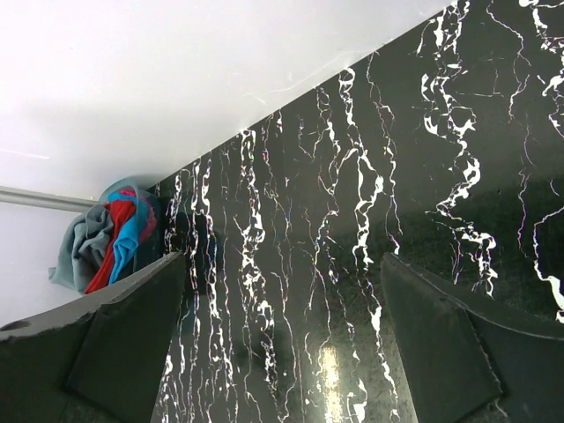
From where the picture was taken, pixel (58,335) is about 68 mm away.
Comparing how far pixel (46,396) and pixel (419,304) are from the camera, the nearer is pixel (46,396).
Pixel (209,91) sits 520 mm from the camera.
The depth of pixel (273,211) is 551 mm.
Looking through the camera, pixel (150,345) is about 112 mm away.
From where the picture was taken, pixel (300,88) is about 532 mm away.
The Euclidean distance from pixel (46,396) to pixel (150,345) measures 48 mm.
